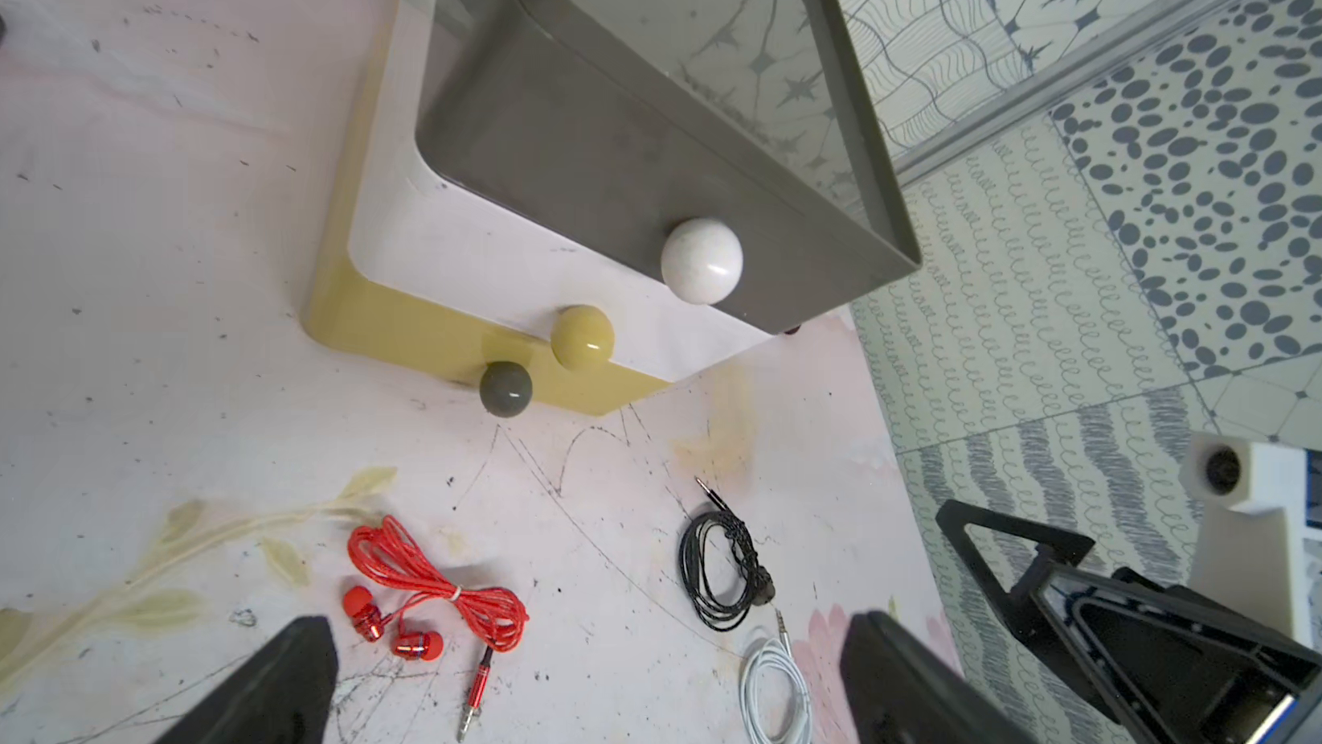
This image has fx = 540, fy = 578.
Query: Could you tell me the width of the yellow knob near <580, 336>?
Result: around 29 mm
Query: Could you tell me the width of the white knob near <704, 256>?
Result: around 29 mm
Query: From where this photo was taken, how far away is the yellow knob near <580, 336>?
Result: around 240 mm
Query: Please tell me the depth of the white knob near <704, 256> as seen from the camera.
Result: around 190 mm
